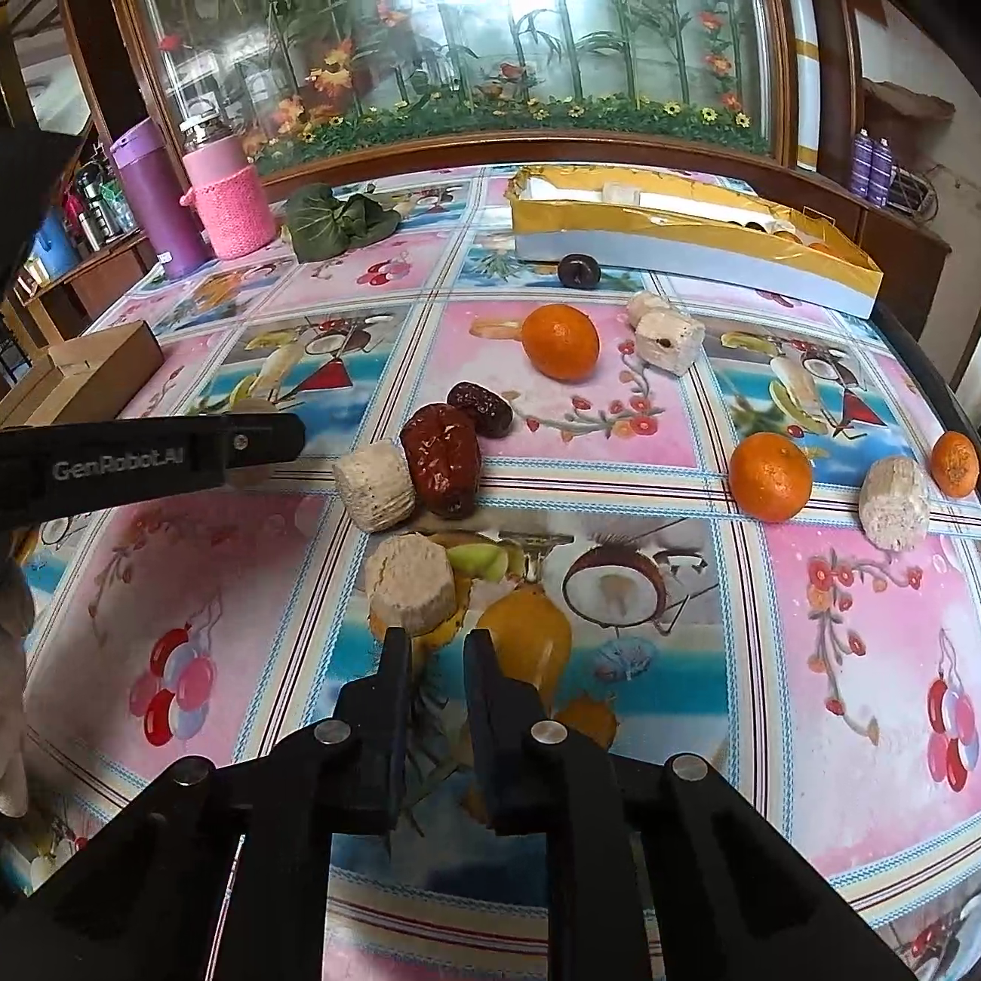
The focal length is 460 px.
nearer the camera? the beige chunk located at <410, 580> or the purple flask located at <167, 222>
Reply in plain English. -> The beige chunk.
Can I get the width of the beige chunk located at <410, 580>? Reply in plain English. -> About 2.6 centimetres across.
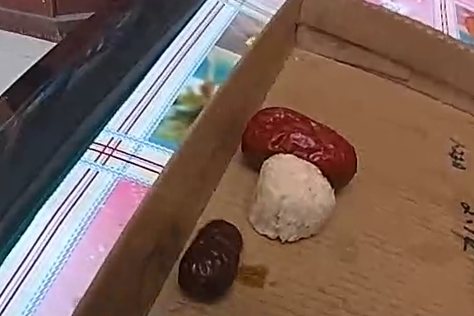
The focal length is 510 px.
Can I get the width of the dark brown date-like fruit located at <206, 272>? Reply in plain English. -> About 1.7 centimetres across.
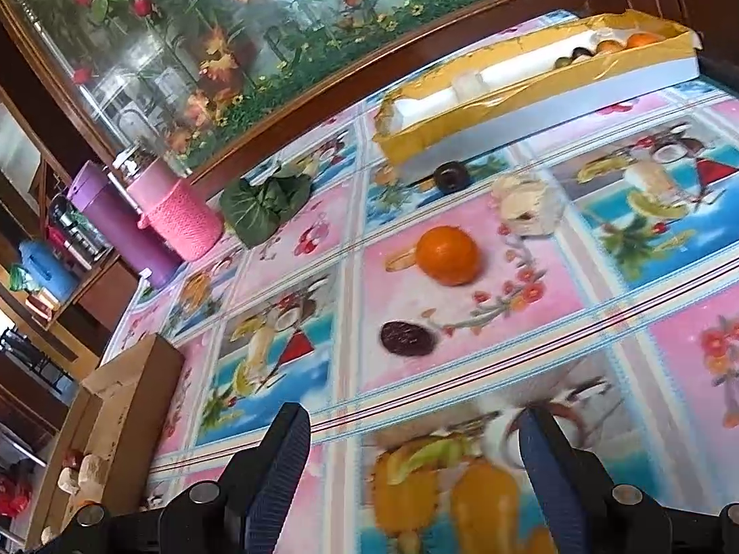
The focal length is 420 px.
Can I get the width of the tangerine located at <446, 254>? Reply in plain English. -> About 3.7 centimetres across.
